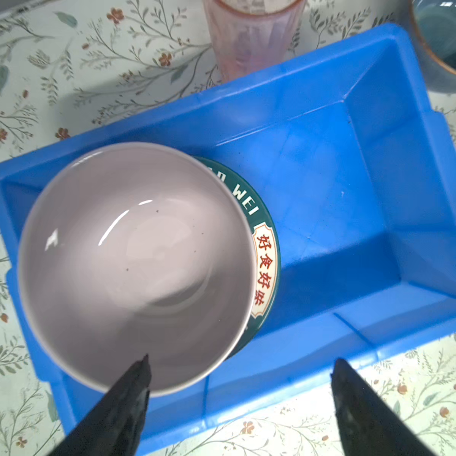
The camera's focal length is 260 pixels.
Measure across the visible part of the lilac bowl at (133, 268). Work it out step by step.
Actual size ≈ 15.0 cm
Opposite edges: (19, 257), (256, 279)
Apparent size = √((256 - 19)² + (279 - 257)²) = 238 px
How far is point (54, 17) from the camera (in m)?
0.301
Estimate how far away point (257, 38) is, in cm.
18.6
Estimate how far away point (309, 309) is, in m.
0.299
